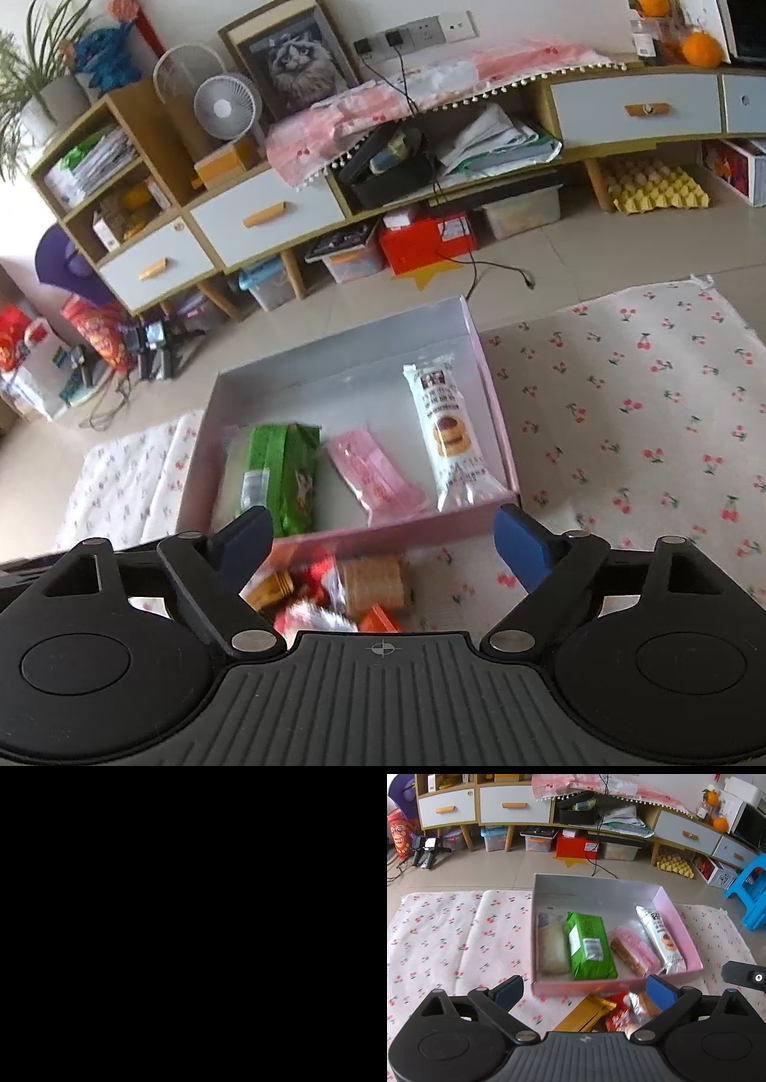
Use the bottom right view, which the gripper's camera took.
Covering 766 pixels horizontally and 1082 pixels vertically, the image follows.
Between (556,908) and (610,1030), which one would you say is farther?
(556,908)

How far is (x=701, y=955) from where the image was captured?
1.099 feet

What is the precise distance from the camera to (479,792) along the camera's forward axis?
727mm

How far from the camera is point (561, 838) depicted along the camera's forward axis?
0.977 metres

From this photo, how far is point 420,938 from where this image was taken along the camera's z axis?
264mm

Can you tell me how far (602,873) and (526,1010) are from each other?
0.900m

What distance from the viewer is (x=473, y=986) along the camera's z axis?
235mm

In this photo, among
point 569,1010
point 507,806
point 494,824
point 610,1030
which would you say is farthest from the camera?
point 494,824

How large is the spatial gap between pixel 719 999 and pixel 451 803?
118.1 centimetres

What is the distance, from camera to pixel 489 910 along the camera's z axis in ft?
1.057

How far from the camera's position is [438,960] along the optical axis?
24.9 cm

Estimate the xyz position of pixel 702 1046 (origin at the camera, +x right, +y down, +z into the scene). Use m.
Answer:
(0.040, 0.038, 0.046)

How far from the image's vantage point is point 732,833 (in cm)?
85.1

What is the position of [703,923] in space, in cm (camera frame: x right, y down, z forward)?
(28.9, -1.1, 39.6)

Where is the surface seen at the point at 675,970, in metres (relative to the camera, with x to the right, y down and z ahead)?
(0.154, 0.066, 0.280)

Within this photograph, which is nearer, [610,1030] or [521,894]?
[610,1030]

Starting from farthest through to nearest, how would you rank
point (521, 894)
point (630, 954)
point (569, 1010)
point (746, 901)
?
point (746, 901) → point (521, 894) → point (630, 954) → point (569, 1010)

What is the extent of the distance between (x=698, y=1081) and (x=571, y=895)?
353 millimetres

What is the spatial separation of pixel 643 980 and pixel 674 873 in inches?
45.57

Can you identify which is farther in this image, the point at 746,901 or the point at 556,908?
the point at 746,901

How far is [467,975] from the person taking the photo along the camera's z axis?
244 millimetres

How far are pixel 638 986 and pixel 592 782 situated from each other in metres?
0.931

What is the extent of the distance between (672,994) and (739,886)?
4.704 ft
